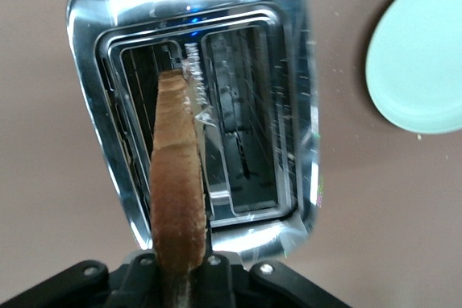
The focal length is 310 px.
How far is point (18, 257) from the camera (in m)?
0.48
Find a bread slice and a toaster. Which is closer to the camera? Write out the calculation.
Bread slice: pixel (178, 188), depth ~ 10.8 cm
Toaster: pixel (189, 27), depth ~ 18.5 cm
Depths: 10.8 < 18.5
Closer to the camera: bread slice
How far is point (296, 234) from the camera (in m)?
0.25
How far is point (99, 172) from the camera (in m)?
0.43
